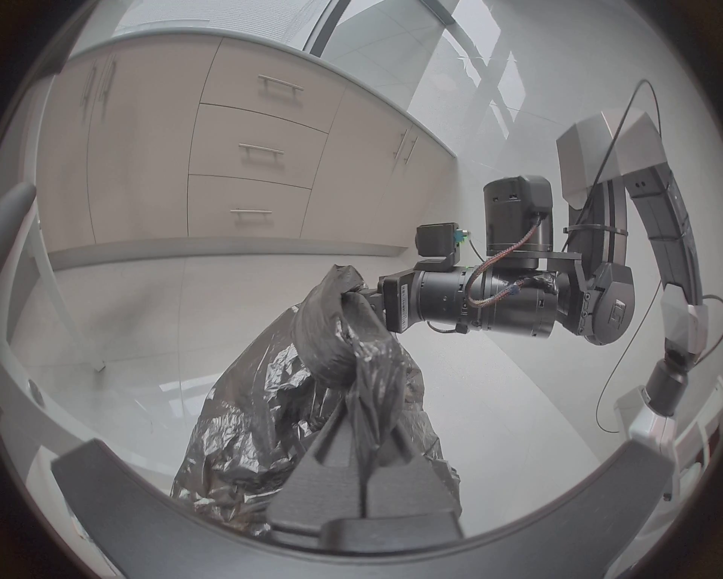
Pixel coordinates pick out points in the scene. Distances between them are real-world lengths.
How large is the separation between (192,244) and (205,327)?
0.40m

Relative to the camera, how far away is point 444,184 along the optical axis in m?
1.06

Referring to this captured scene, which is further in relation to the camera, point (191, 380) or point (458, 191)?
point (458, 191)

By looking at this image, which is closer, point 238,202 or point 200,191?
point 200,191

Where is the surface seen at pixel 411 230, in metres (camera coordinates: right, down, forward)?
(0.334, -0.394, 1.231)

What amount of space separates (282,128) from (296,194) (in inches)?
9.83

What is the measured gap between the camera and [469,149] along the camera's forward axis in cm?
89.9

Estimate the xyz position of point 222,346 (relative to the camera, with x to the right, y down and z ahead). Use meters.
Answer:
(-0.359, 0.146, 0.436)

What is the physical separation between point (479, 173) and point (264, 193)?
109.4cm

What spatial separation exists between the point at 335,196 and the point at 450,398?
89.1cm

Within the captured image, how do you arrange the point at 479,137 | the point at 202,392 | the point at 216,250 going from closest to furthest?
the point at 202,392
the point at 216,250
the point at 479,137

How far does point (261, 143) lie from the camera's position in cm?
50.3

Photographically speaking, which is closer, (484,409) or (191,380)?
(191,380)

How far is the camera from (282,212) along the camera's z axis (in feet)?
2.33

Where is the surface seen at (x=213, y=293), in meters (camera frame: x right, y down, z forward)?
(-0.485, 0.009, 0.555)

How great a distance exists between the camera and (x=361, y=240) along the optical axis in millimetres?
1052

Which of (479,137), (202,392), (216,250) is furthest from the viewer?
(479,137)

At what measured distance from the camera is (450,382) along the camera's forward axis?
24.28 inches

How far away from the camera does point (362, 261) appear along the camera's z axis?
1146 mm

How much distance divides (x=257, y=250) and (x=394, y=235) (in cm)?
78.5

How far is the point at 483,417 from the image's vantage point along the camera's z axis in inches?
20.71

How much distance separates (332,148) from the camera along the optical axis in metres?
0.64

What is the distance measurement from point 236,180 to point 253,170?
6.6 centimetres
